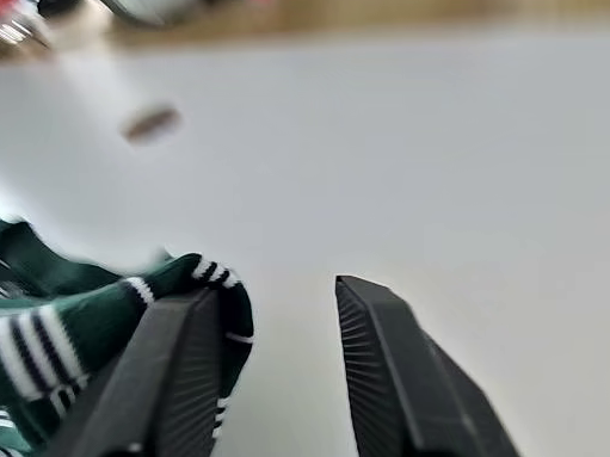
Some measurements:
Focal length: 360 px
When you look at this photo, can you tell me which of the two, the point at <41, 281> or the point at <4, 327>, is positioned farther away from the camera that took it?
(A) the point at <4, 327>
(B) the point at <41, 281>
B
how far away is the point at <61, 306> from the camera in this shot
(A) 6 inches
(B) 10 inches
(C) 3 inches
C
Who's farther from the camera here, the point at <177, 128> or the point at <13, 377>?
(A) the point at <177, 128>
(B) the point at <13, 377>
A
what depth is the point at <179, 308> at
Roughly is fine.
3 inches
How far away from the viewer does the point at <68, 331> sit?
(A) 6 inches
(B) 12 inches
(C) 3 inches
C
